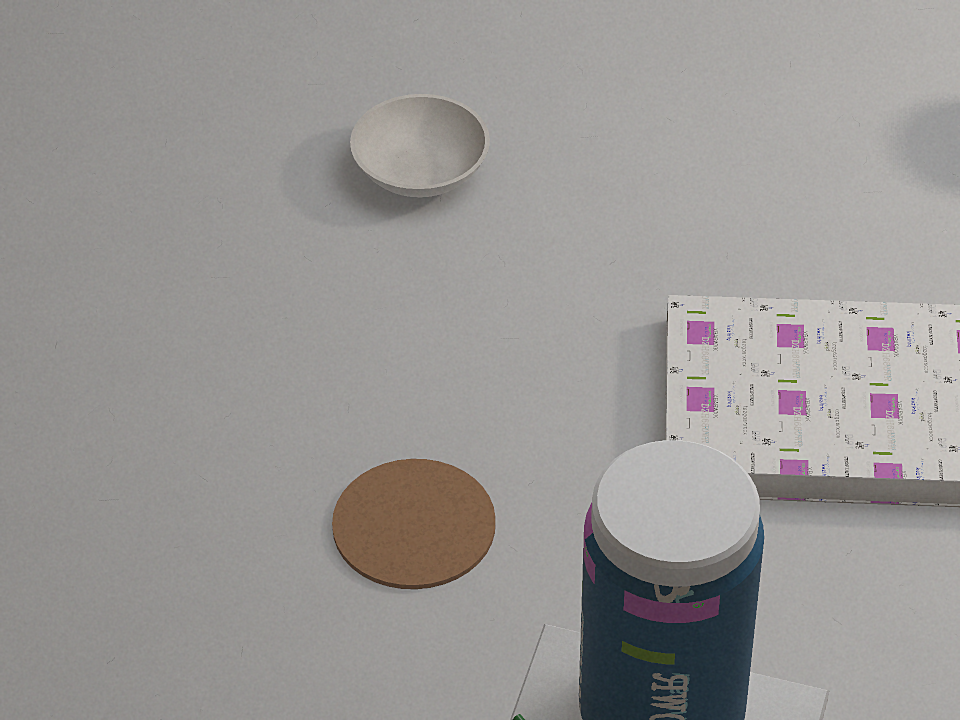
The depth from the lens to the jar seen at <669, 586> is 4 ft.
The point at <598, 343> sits 6 ft from the camera.
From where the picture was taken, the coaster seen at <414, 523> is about 5 ft away.
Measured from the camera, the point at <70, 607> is 5 ft away.
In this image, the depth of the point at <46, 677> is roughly 5 ft.
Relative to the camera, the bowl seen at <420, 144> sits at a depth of 6 ft.
